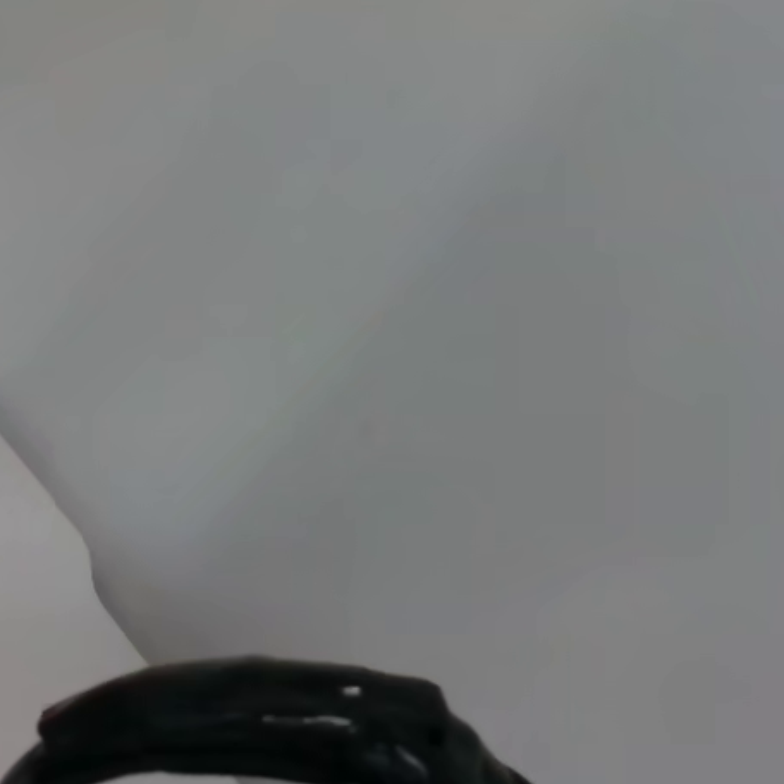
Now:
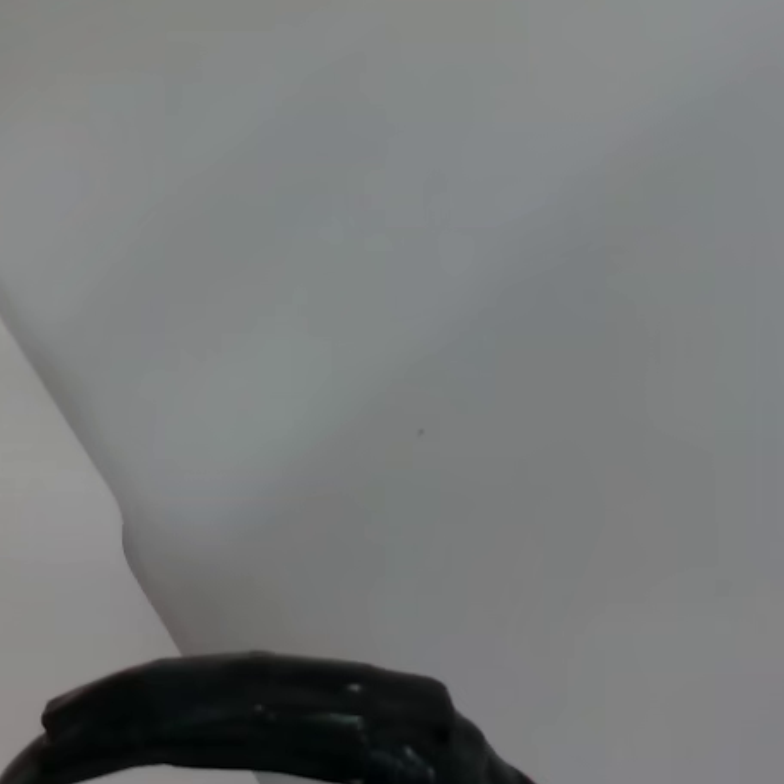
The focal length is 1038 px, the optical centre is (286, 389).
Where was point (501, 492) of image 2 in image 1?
[450, 478]
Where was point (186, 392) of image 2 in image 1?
[137, 420]
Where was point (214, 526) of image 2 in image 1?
[179, 549]
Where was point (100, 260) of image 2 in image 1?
[38, 299]
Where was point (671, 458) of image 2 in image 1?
[607, 422]
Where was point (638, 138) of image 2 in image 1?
[536, 111]
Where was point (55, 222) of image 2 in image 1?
out of view
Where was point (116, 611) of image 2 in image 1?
[87, 647]
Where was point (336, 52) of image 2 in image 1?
[238, 64]
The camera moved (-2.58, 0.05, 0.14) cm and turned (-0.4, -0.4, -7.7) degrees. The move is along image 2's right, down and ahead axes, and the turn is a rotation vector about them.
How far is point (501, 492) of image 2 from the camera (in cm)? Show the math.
In image 1: (450, 478)
Lens distortion: small
Without the rotation = (450, 478) rotated by (0.4, 0.4, 7.7) degrees = (444, 492)
Parallax in x = 444 − 501 = -57 px
Pixels from centre = 444 − 286 = 158 px
Depth = (focal length × move right − pixels from centre × move ahead) / parallax = (1038 × (-2.58) − 158 × 0.14) / (-57) = (-2678.04 − 22.12) / (-57) = -2700.16 / (-57) = 47.4 cm
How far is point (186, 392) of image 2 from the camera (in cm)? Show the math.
In image 1: (137, 420)
Lens distortion: small
Without the rotation = (137, 420) rotated by (0.4, 0.4, 7.7) degrees = (142, 393)
Parallax in x = 142 − 186 = -44 px
Pixels from centre = 142 − 286 = -144 px
Depth = (focal length × move right − pixels from centre × move ahead) / parallax = (1038 × (-2.58) − (-144) × 0.14) / (-44) = (-2678.04 − (-20.16)) / (-44) = -2657.88 / (-44) = 60.4 cm
